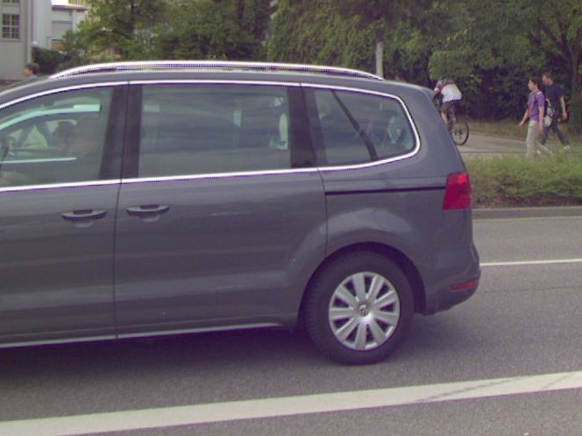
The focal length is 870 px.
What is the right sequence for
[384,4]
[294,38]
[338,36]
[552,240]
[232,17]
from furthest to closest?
[232,17] → [294,38] → [338,36] → [384,4] → [552,240]

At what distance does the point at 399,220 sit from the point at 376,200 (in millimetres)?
182

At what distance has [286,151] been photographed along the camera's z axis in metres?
4.98

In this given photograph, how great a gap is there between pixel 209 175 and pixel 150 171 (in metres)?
0.32

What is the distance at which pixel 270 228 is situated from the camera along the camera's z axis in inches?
193

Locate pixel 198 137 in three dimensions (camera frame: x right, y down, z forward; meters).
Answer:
(-0.52, -0.44, 4.96)

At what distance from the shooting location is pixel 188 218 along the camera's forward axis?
4.81 m

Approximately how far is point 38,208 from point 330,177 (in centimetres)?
158

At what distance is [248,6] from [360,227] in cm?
3866

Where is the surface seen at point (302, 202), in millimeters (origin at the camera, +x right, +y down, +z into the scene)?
(71, -86, 4954)

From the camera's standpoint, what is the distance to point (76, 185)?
4.73m

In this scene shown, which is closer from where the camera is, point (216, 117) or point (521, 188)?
point (216, 117)

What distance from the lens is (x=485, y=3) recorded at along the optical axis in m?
21.0

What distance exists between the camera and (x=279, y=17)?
116 ft

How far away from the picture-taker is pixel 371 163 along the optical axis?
5.11 meters

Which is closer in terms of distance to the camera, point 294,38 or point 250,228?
point 250,228

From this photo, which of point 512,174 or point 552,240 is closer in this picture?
point 552,240

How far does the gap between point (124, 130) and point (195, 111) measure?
1.58 ft

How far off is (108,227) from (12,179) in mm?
717

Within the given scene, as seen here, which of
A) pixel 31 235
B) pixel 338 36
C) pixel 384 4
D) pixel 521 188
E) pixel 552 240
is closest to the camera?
pixel 31 235

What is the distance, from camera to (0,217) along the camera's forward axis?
4598mm

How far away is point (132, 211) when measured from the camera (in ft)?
15.4

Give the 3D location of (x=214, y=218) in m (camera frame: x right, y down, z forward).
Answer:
(-0.41, -0.01, 4.86)
